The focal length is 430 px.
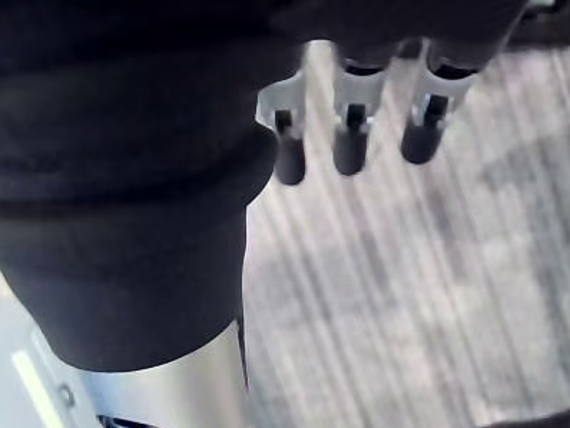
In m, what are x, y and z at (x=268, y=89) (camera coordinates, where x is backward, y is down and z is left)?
(-0.126, -0.035, 0.004)

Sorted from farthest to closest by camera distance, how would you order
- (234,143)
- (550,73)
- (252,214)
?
1. (252,214)
2. (550,73)
3. (234,143)

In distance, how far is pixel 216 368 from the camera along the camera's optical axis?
0.079 meters

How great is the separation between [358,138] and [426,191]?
257 millimetres

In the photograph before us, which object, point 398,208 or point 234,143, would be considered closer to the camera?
point 234,143

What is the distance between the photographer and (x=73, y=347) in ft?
0.235

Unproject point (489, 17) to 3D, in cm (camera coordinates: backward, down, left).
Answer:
(-6.8, -3.2, -3.3)

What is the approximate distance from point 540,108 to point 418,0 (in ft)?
1.244

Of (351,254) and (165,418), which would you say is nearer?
(165,418)

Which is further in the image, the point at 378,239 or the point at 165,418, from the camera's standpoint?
the point at 378,239

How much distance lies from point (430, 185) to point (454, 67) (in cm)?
32.9

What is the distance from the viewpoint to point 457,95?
0.487ft

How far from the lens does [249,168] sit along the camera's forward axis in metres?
0.064

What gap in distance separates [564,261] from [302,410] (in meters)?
0.320

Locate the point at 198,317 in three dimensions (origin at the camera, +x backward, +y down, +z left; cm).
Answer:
(-7.2, 1.7, 1.4)

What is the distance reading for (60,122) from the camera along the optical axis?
53mm

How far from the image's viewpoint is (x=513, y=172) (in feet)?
1.258

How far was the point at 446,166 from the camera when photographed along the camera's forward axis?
1.334 ft

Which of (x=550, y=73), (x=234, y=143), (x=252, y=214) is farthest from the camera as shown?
(x=252, y=214)

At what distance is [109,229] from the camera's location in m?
0.058

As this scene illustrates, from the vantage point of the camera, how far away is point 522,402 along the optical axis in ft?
1.278

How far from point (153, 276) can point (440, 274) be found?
39.3cm

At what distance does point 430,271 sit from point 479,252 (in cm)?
5.0
